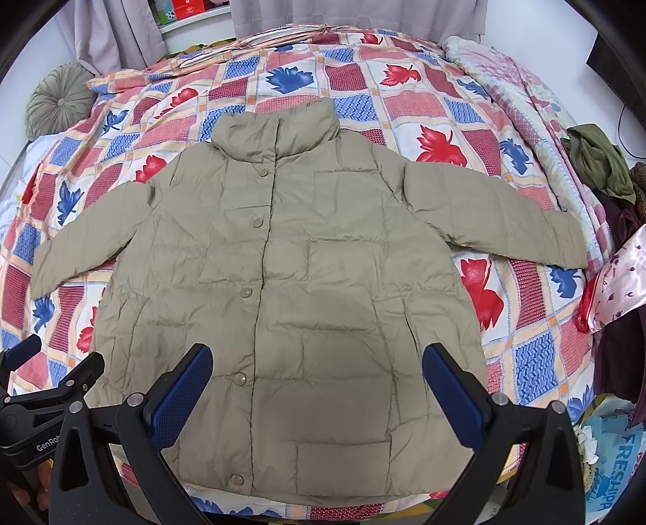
1. how far away is the olive-beige padded jacket at 282,290 from the camera in this shot
around 29.4 cm
2. what's the gap in depth from the spot at 441,465 to the spot at 504,166
around 17.4 cm
3. Checking: how far is the spot at 167,182 from my camera right now?
around 36.1 cm
4. Is the spot at 176,112 at less than 100 cm from the camera? (yes/no)
yes
5. What depth would a depth sensor at the camera report for the spot at 485,192?
around 31.8 cm
